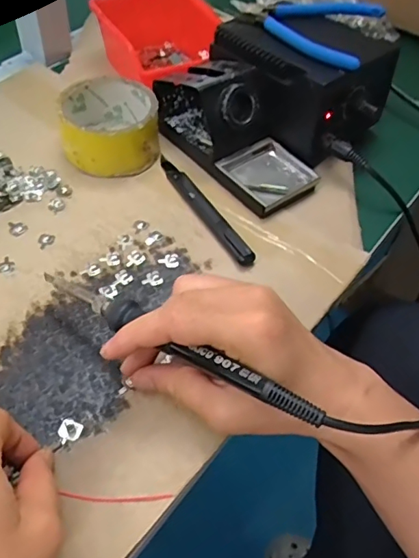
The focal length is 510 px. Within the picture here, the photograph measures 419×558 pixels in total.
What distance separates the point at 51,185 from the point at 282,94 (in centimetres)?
21.7

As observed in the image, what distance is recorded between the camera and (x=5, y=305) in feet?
1.218

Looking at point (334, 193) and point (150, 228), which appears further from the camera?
point (334, 193)

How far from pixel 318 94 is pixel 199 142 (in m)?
0.124

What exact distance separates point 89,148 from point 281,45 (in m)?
0.198

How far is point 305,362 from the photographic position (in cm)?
28.9

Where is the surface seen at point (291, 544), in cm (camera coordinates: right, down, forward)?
(13.5, 43.5, 83.0)

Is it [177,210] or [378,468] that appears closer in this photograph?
[378,468]

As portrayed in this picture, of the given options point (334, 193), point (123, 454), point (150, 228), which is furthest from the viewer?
point (334, 193)

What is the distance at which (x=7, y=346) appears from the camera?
352 mm

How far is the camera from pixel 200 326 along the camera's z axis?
0.913 ft

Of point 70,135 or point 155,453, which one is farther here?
point 70,135

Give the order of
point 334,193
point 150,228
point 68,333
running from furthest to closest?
point 334,193 > point 150,228 > point 68,333

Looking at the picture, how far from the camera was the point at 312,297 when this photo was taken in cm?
39.9

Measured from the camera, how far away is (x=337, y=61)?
1.427 feet

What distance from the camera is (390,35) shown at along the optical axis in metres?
0.657

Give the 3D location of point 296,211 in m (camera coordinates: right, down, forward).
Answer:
(0.078, -0.060, 0.458)

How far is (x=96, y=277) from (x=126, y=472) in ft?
0.493

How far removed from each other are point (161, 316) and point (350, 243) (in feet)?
0.700

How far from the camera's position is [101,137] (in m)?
0.431

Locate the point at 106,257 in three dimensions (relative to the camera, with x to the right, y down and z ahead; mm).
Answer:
(-81, -17, 404)

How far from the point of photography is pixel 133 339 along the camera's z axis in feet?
0.945

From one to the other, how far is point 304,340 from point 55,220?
238mm
